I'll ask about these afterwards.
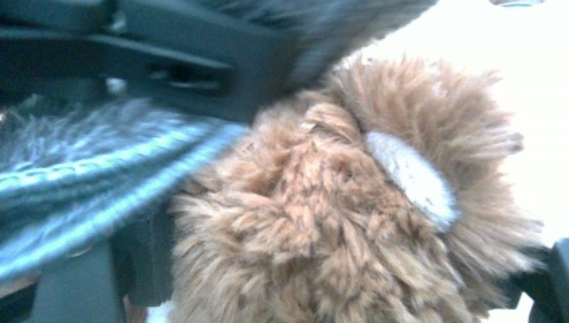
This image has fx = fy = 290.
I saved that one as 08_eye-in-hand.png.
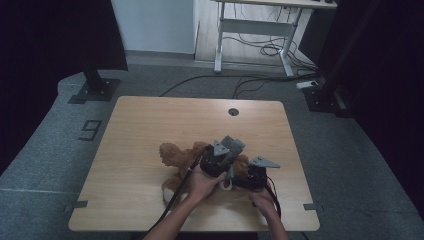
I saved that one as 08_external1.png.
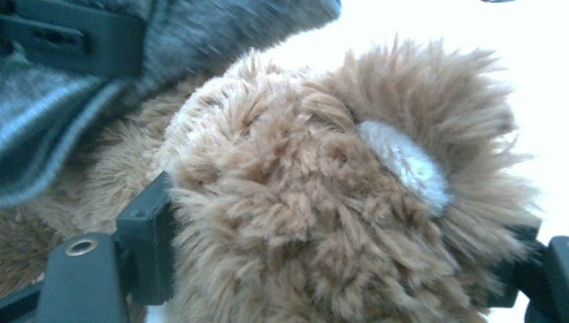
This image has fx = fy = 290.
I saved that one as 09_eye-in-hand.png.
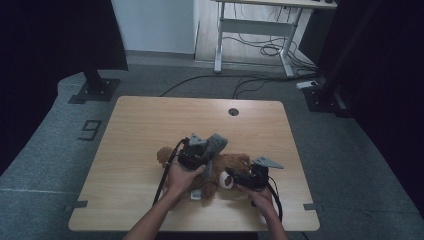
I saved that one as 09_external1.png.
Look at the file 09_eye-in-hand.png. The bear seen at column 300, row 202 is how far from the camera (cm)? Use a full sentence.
The picture puts the bear seen at column 300, row 202 at a depth of 5.8 centimetres.
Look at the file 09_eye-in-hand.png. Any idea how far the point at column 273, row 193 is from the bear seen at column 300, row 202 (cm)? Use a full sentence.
The vector from the point at column 273, row 193 to the bear seen at column 300, row 202 has a length of 0.6 centimetres.
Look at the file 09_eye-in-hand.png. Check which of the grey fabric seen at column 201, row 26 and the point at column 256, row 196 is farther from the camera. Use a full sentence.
Between the grey fabric seen at column 201, row 26 and the point at column 256, row 196, the greater distance from the camera belongs to the grey fabric seen at column 201, row 26.
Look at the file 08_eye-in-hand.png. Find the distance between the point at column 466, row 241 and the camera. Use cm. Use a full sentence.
The point at column 466, row 241 is at a depth of 6.2 centimetres.
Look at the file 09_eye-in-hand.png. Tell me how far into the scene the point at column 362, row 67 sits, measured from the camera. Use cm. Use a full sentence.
Relative to the camera, the point at column 362, row 67 sits at a depth of 6.8 centimetres.
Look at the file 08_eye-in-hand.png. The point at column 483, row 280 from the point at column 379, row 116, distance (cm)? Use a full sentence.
The segment joining the point at column 483, row 280 and the point at column 379, row 116 has a length of 4.2 centimetres.
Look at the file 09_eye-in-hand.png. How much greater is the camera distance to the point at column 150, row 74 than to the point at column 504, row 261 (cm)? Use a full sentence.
The depth gap between the point at column 504, row 261 and the farther point at column 150, row 74 is 6.2 centimetres.
